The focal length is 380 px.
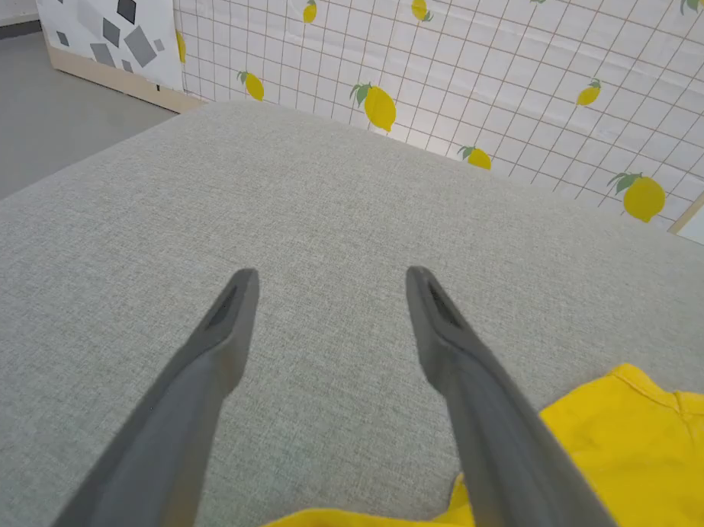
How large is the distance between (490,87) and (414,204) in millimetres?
623

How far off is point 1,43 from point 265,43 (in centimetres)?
129.8

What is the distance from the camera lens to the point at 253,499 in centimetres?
13.5

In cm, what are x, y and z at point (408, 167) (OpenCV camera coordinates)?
(5.2, -8.9, 34.3)

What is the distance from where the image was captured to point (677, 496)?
0.156m

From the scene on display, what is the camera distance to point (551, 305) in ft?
0.768

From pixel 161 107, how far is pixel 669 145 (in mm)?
1275

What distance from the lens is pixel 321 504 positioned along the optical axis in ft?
0.453

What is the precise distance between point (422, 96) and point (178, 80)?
26.89 inches

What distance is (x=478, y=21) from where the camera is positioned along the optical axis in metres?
0.708

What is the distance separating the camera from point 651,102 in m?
0.702

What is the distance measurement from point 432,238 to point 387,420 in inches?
5.29

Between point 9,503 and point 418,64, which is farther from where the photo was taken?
point 418,64

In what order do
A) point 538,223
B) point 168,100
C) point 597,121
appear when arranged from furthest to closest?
1. point 168,100
2. point 597,121
3. point 538,223

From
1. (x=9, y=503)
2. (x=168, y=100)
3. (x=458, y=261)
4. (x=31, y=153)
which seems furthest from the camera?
(x=168, y=100)

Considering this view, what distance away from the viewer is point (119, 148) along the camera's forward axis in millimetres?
303

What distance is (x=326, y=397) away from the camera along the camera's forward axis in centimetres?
16.6

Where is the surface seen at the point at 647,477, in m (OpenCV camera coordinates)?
(0.123, 0.090, 0.161)

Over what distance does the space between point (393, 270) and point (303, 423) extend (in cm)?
10.7

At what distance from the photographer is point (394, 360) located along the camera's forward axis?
0.186 meters

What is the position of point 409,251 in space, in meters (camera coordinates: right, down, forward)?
(0.037, -0.008, 0.246)

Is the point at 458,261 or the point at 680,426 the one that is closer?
the point at 680,426
